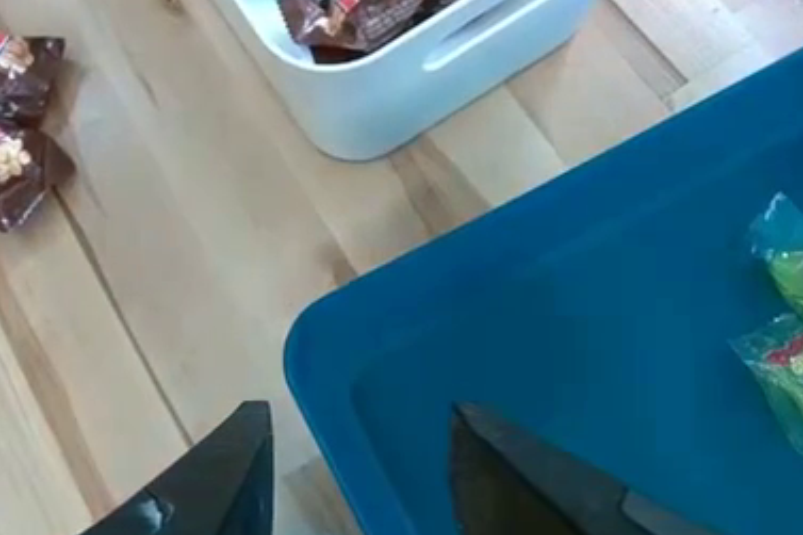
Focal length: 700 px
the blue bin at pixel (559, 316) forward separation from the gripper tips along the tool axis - 14cm.
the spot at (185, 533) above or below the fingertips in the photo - Below.
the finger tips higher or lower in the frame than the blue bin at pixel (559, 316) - Lower.
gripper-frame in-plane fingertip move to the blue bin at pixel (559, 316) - 8cm to the right; 3cm down.
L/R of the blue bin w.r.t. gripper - Right.
